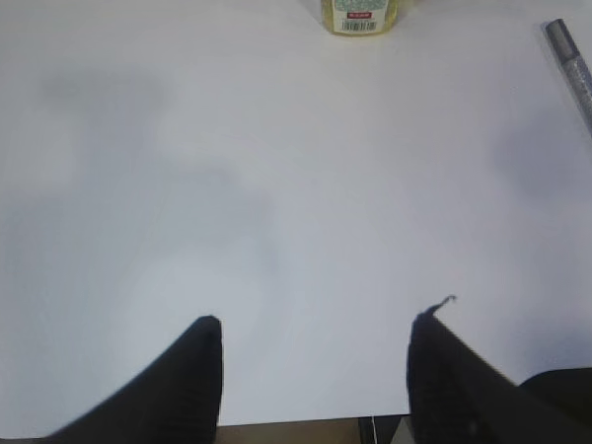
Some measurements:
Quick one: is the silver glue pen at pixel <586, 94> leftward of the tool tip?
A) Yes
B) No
B
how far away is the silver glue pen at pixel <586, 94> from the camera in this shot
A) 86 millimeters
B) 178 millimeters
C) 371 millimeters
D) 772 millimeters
C
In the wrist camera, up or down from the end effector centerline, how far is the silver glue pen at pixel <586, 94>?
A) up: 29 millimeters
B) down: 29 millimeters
A
